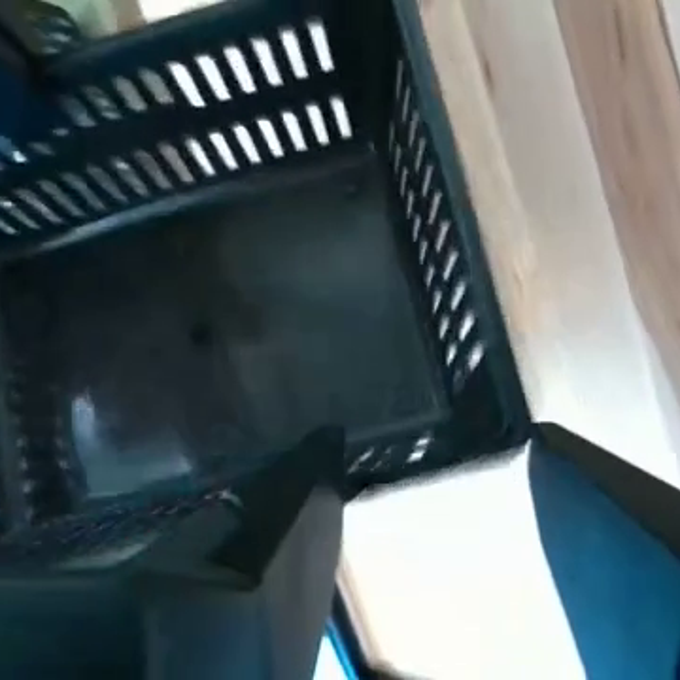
Projected onto the approach axis, the distance from the fingertips to the black basket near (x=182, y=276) comes to 13.8cm.
Horizontally, the black basket is offset from the gripper to the left.
